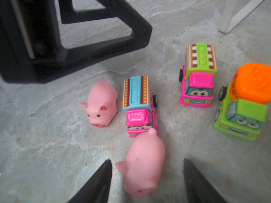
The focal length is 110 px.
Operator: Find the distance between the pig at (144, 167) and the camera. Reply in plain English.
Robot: Around 3.3 inches.
